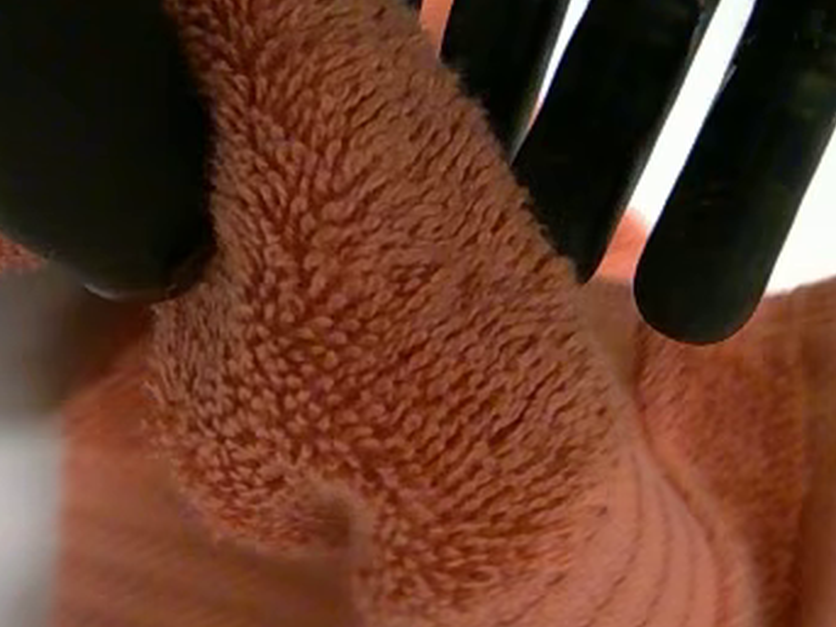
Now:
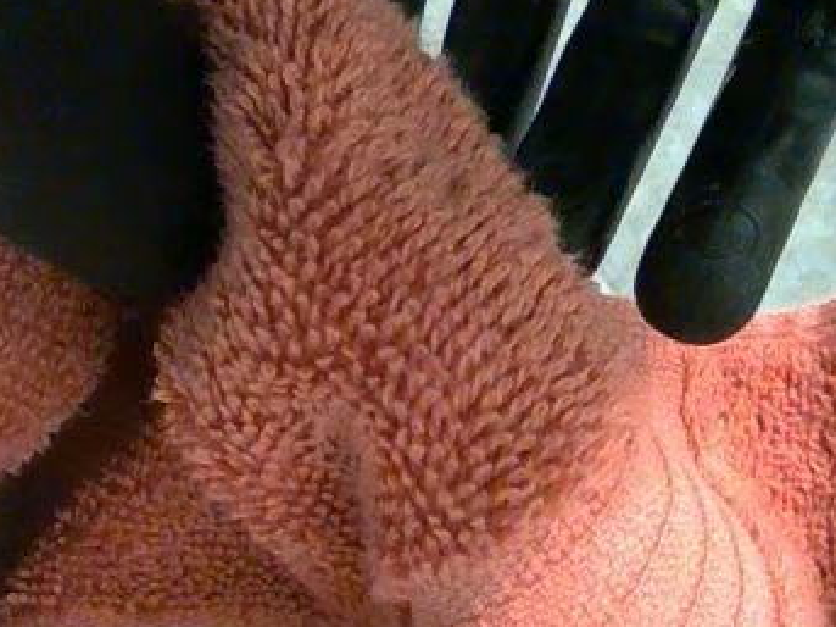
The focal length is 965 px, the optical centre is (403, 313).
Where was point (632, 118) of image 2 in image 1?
on the gripper
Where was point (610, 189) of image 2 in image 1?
on the gripper
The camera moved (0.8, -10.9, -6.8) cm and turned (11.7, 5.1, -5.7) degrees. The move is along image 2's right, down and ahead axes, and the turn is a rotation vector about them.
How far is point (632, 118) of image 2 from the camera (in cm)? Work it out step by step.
Match in image 1: it moves with the camera, so can't triangulate
Depth ≈ 13.0 cm
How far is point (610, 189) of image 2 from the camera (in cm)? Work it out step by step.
Match in image 1: it moves with the camera, so can't triangulate
Depth ≈ 13.0 cm
